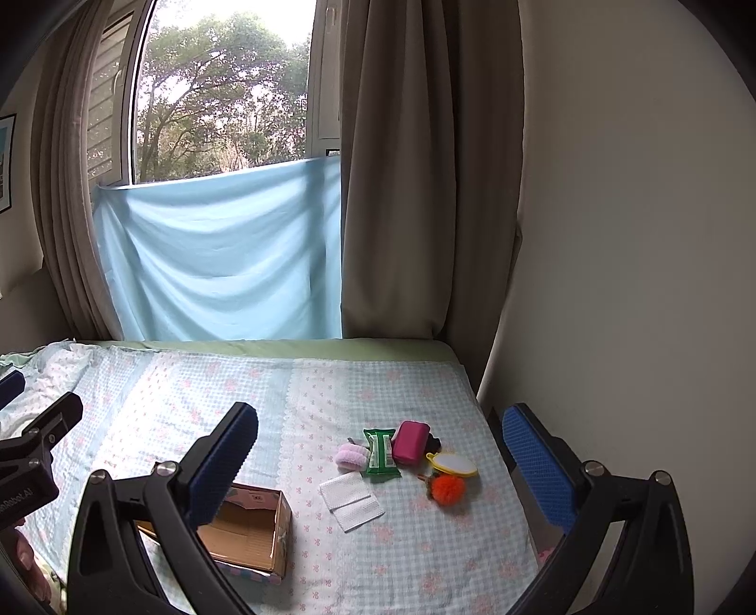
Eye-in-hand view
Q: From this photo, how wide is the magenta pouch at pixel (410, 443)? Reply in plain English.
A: The real width of the magenta pouch at pixel (410, 443) is roughly 8.2 centimeters.
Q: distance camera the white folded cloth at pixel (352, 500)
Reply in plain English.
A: The camera is separated from the white folded cloth at pixel (352, 500) by 53.0 centimeters.
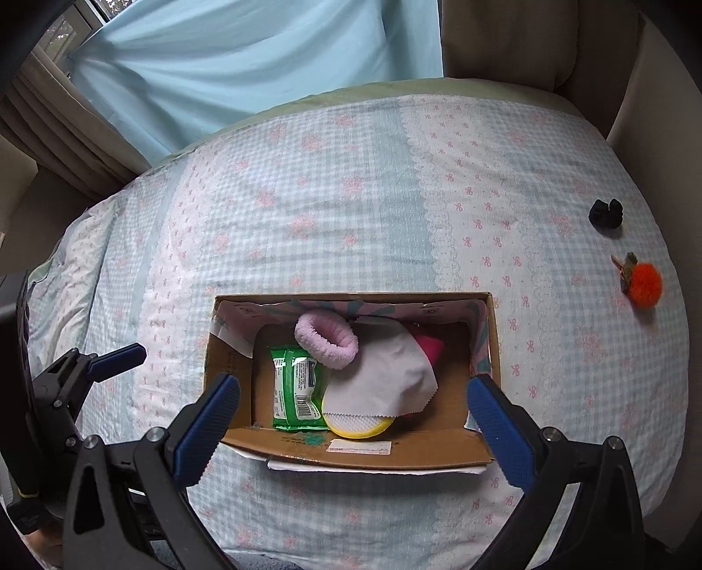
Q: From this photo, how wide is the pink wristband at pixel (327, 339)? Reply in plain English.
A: The real width of the pink wristband at pixel (327, 339) is roughly 7.5 centimeters.
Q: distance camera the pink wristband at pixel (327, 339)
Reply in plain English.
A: The camera is separated from the pink wristband at pixel (327, 339) by 29.9 centimeters.
